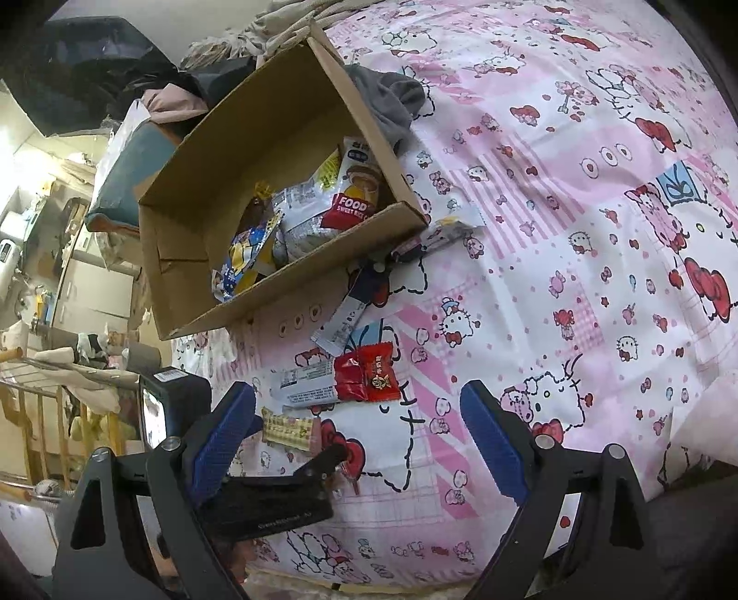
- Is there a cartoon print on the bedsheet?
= Yes, the sheet is printed with cartoon characters.
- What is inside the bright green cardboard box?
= The box is brown; it holds packets.
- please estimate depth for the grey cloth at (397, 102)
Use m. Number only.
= 0.241
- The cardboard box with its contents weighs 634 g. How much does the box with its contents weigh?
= 634 g
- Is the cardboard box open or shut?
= Open
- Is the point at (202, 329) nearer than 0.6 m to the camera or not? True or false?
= True
